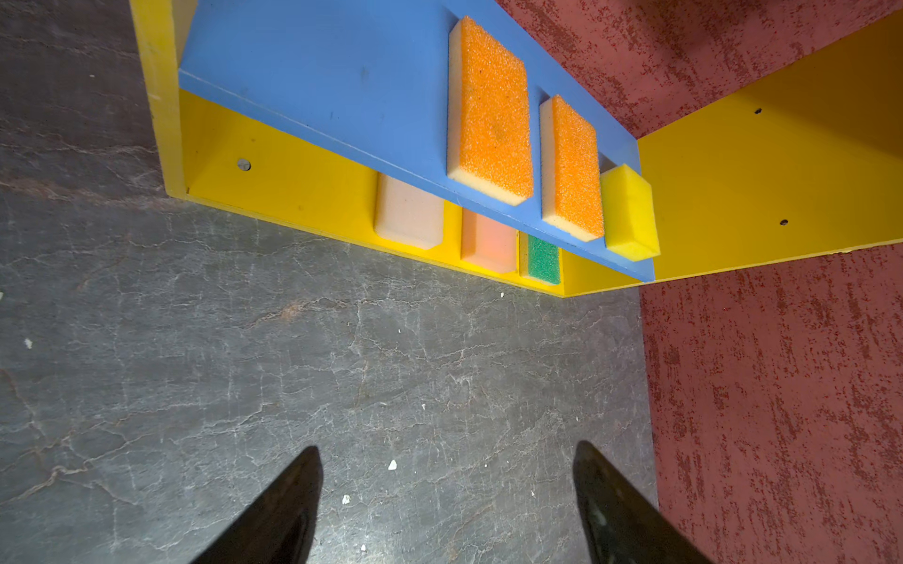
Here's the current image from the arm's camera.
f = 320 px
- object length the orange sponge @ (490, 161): 119 millimeters.
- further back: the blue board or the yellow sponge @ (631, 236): The yellow sponge.
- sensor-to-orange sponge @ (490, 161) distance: 222 millimeters.
